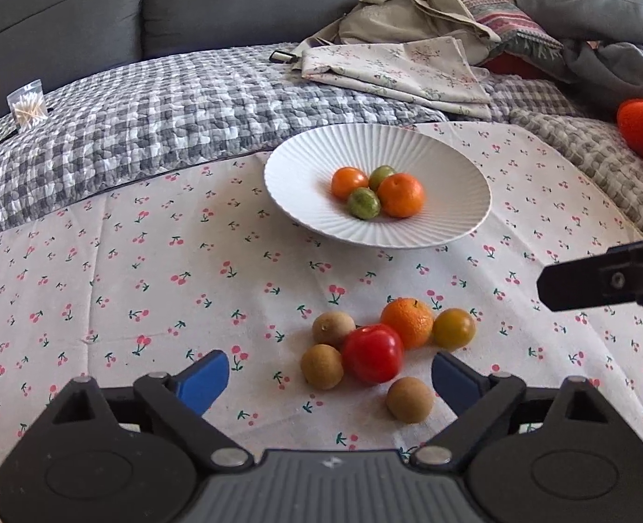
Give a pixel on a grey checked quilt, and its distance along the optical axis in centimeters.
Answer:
(150,114), 38.5 centimeters

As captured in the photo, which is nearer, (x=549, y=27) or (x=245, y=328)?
(x=245, y=328)

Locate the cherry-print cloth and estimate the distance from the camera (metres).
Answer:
(150, 263), 0.288 metres

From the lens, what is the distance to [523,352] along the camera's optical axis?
0.737 feet

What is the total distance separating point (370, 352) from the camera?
0.656 feet

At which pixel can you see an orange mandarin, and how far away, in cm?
(409, 320), 21.7 cm

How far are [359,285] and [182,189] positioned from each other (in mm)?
229

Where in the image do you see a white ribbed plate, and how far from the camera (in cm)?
(448, 221), 28.8 cm

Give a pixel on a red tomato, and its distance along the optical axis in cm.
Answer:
[374, 353], 20.0 cm

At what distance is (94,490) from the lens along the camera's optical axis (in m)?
0.042

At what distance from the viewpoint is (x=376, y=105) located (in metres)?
0.453

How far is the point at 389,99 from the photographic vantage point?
0.469m

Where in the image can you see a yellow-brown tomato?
(453,328)

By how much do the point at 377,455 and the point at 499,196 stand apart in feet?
1.267

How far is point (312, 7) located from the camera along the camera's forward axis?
27.73 inches

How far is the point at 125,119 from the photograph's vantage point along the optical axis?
1.237ft

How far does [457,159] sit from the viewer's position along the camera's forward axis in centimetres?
34.9

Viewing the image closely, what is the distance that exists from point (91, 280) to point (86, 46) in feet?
2.483

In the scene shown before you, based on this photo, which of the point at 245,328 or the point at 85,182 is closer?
the point at 245,328

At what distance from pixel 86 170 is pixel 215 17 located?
22.86 inches

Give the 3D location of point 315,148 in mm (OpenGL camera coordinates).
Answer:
(-7, 124, -369)

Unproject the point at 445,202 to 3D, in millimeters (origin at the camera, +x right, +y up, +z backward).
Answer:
(120, 58, -319)

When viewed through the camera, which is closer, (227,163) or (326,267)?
(326,267)
